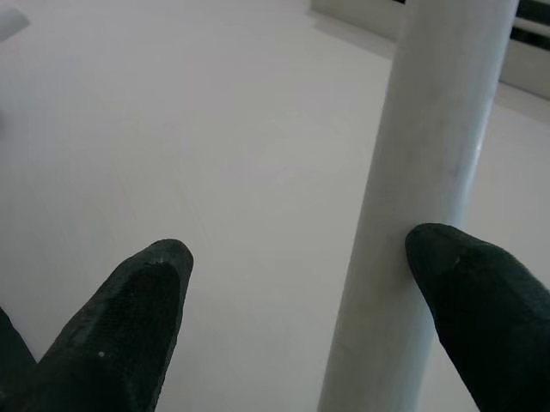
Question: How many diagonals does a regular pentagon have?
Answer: A pentagon has five diagonals.

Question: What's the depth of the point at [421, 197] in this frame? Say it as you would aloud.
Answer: ten centimetres

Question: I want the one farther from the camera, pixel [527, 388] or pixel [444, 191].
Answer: pixel [444, 191]

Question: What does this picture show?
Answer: A close-up wrist-camera view of two dark gripper fingers next to a pale pole or tube, with a plain light surface behind.

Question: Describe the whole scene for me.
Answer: A smooth, pale cylindrical pole runs up the right side of the view at a slight tilt, in front of a plain off-white surface. Dark, rounded gripper fingers come in from the bottom left and the right. A pale edge with dark bands is visible in the top right corner.

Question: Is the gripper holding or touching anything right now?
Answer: The right finger looks to be at or against the pale pole, but the pole isn't clamped between the fingers.

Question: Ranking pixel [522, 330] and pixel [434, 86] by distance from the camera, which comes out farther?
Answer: pixel [434, 86]

